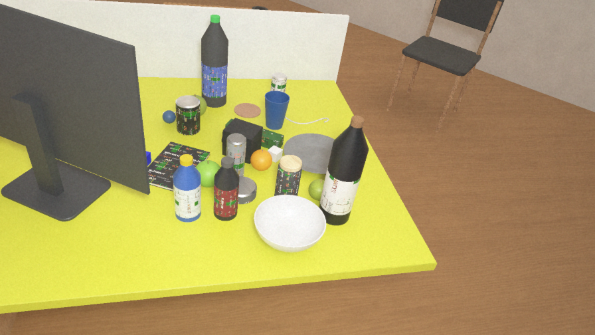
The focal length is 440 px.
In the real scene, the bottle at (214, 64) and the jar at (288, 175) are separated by 0.54 metres, point to point.
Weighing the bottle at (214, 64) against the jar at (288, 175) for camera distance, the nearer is the jar.
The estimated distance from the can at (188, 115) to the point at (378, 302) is 1.13 metres.
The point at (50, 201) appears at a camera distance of 1.09 metres.
